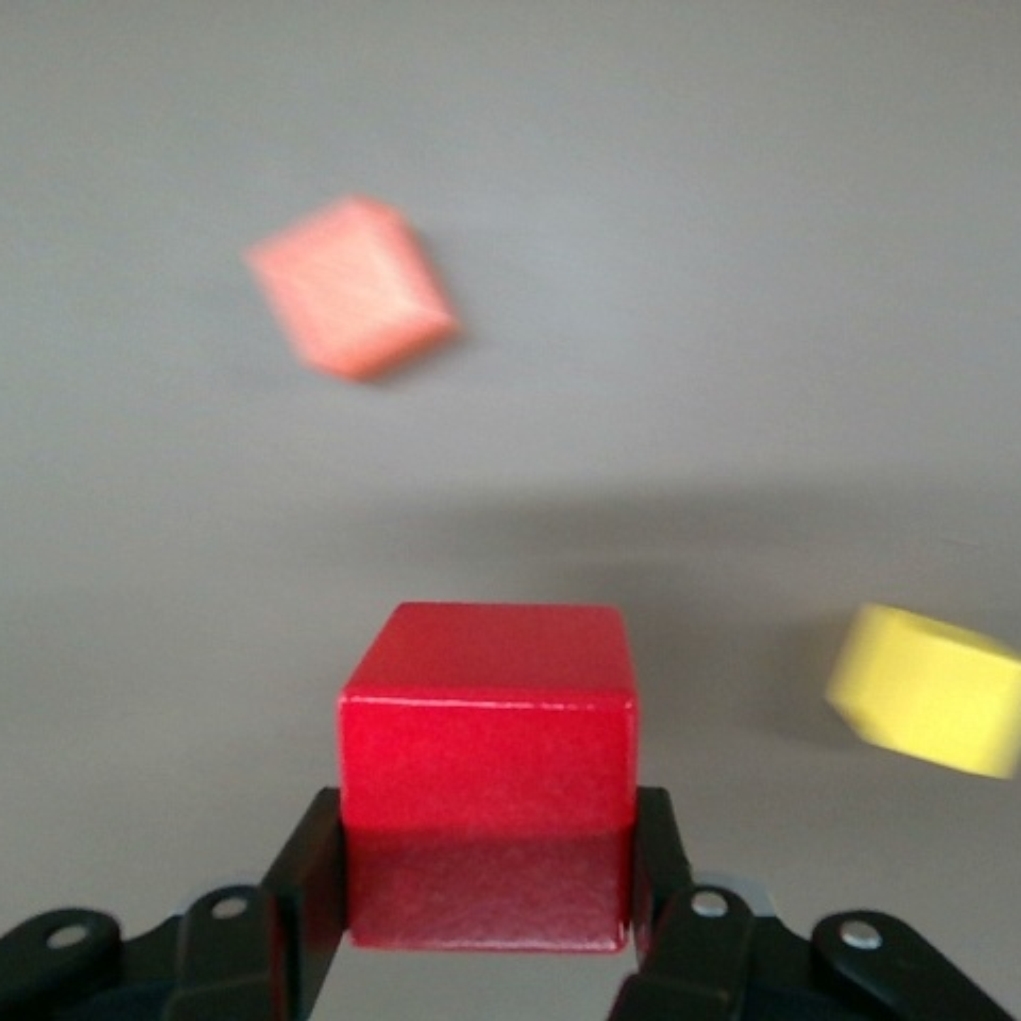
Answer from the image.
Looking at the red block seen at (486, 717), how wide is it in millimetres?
49 millimeters
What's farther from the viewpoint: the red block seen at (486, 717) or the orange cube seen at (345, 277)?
The orange cube
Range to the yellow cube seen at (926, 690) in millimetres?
332 millimeters
